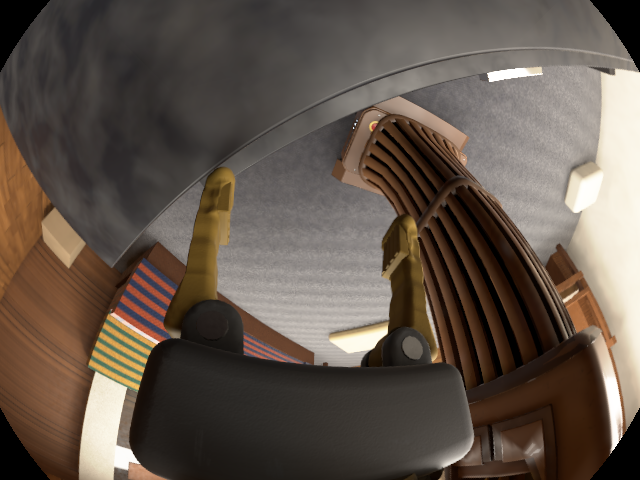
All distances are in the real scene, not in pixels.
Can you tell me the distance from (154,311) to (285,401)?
5.795ft

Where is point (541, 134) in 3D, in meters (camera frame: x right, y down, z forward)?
(1.396, -0.665, 0.735)

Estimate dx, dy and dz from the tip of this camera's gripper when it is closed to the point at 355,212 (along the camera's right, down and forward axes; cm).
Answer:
(21.0, -14.0, 111.7)

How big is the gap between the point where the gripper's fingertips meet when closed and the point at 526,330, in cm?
32.1

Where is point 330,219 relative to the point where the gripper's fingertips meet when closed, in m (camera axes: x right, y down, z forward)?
(0.066, -0.102, 1.158)

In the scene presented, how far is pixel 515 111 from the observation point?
0.701m

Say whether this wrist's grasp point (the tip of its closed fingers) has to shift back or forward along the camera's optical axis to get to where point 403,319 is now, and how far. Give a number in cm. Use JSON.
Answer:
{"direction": "back", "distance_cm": 5.4}

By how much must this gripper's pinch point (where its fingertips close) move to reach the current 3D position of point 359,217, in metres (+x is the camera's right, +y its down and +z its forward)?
(0.238, -0.114, 1.141)

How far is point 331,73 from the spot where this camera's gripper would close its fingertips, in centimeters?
8.4

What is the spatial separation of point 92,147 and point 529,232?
233.0 centimetres

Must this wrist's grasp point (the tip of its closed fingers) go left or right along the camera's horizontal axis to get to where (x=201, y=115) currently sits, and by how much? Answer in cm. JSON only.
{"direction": "left", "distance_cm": 4.4}

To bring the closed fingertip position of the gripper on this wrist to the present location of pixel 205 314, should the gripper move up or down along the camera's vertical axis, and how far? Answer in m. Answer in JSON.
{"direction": "down", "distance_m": 0.041}

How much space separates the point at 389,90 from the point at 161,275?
6.049 ft

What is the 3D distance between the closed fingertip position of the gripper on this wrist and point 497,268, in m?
0.322

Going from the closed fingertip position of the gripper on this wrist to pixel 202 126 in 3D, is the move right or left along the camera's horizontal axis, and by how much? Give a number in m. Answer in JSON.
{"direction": "left", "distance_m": 0.045}

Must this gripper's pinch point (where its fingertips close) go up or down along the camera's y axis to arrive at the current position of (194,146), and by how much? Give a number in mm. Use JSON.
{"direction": "up", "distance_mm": 20}

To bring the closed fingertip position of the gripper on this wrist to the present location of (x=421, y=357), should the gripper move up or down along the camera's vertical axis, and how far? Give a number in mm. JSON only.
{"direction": "down", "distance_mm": 61}

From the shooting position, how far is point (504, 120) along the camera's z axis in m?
0.757

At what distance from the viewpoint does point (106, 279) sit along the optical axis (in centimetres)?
165.6

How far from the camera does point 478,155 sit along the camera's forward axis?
0.932 meters
